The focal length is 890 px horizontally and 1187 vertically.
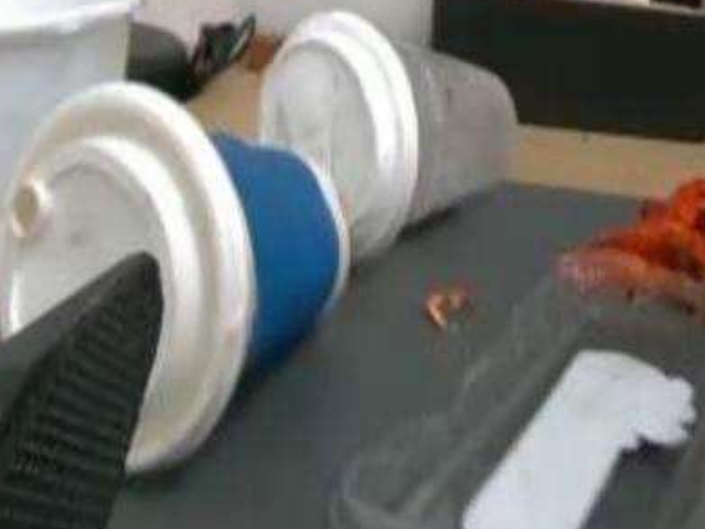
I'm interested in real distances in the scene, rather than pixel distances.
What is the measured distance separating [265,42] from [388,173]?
1.253 feet

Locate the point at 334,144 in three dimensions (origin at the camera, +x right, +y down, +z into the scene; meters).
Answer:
(-0.007, -0.041, 0.400)

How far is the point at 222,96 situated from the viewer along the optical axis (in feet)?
2.236

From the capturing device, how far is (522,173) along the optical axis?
578mm

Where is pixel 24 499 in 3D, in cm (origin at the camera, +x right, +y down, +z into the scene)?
(-3.1, 1.7, 9.0)

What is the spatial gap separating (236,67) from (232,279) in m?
0.516

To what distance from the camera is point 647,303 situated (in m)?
0.397

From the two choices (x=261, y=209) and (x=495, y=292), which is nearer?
(x=261, y=209)

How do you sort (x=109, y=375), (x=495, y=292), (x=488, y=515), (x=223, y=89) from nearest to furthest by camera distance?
(x=109, y=375)
(x=488, y=515)
(x=495, y=292)
(x=223, y=89)

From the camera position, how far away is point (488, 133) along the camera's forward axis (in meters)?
0.484

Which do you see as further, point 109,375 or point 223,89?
point 223,89

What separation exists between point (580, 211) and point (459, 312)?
0.511 ft

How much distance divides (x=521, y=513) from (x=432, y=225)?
213 mm

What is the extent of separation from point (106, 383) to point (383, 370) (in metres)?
0.249

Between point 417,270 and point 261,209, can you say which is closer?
point 261,209

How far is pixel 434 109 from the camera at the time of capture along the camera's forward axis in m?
0.422

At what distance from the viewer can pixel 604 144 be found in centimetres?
65.5

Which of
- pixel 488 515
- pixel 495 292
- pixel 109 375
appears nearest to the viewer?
pixel 109 375

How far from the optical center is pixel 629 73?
658 millimetres

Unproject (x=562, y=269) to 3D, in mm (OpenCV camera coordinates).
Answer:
(101, 1, 414)

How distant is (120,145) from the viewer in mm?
268

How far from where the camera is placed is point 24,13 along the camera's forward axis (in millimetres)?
501

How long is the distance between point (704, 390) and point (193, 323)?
196 mm
